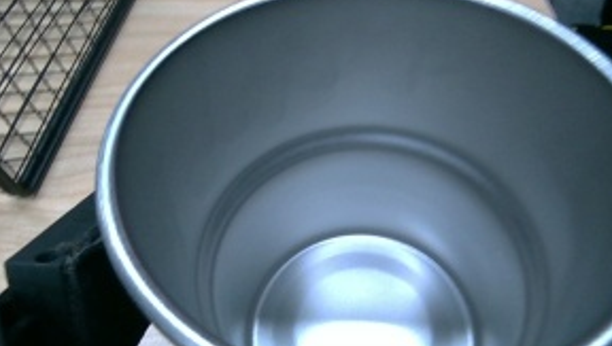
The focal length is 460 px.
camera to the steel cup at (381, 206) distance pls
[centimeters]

11.5 cm

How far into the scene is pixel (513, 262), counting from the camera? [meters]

0.094 m

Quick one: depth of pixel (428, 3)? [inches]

3.4 in

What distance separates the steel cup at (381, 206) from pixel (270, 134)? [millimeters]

34 mm

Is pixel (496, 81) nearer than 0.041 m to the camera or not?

No

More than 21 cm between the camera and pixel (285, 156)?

No

